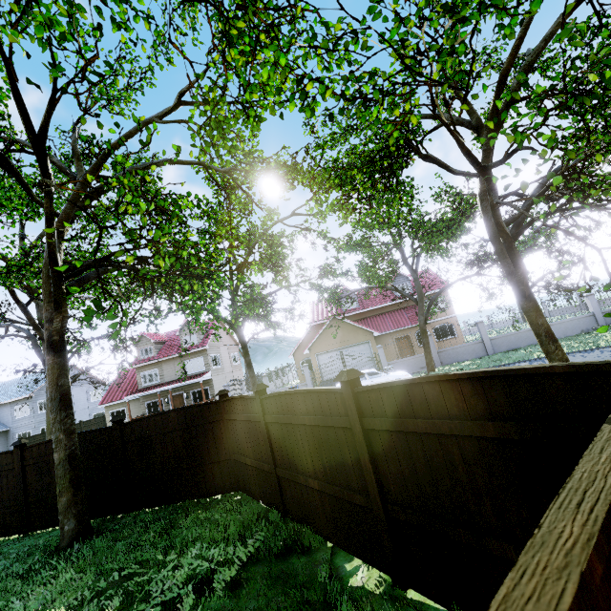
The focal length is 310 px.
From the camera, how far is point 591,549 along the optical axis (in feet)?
1.90

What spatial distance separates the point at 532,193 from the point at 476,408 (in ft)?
33.2

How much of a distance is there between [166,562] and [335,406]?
430 centimetres

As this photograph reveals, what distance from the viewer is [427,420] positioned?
10.3ft

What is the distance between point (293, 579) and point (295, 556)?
518mm

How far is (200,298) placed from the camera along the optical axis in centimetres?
938

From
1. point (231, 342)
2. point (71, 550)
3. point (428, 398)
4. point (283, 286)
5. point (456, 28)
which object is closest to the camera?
point (428, 398)

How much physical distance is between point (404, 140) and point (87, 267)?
31.7 feet

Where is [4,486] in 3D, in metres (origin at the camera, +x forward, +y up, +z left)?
(9.13, -5.41, 9.00)

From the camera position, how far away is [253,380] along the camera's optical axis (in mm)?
21453

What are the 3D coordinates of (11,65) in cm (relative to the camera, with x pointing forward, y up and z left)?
(494, 388, 474)

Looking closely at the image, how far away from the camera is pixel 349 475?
4.25 meters

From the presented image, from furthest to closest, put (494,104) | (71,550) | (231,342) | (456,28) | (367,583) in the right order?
(231,342), (494,104), (71,550), (456,28), (367,583)

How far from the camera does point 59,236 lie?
8930 millimetres

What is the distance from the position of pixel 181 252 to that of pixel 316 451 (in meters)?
4.56

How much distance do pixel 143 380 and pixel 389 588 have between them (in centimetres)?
3263

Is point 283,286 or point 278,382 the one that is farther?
point 278,382

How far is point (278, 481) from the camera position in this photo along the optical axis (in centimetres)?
598

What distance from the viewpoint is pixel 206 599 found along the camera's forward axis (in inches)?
163

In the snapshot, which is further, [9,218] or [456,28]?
[9,218]

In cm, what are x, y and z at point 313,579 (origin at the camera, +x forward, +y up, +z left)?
(433, -388, -11)

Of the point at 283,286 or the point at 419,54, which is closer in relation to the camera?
the point at 419,54

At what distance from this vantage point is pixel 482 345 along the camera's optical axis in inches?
867
